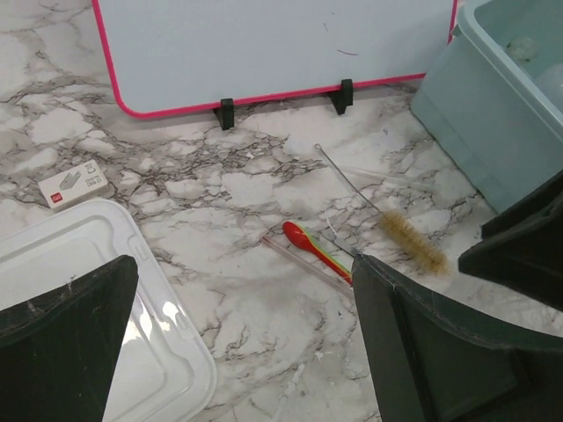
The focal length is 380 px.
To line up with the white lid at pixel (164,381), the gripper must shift left.
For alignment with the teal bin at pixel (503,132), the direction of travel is right.
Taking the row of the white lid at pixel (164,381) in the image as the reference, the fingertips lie above it.
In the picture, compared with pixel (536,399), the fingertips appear higher.
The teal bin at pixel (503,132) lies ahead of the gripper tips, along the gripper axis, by 24.4 centimeters.
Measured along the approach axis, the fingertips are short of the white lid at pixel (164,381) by 1.7 centimeters.
